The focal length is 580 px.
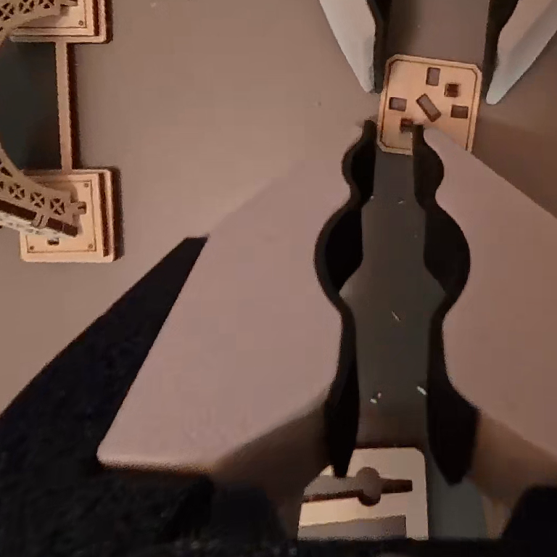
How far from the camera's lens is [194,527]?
6.8cm

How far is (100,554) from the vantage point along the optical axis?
65 millimetres

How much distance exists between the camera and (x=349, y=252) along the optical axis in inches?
4.16

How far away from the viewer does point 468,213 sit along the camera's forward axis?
97mm

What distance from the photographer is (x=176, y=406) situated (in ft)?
0.252

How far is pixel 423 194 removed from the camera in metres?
0.121

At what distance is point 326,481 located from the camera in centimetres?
17.6

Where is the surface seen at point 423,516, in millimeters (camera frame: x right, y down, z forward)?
(43, 65, 171)

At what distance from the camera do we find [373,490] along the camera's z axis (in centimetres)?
17.4

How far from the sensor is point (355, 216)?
104mm
